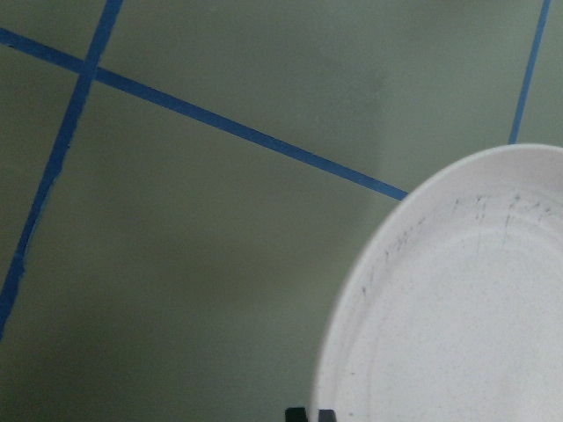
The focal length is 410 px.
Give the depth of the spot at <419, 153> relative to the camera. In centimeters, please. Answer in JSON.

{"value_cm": 39.2}

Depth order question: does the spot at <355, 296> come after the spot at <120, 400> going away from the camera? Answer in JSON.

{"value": false}

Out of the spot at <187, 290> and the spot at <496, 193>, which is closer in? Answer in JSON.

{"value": "spot at <496, 193>"}

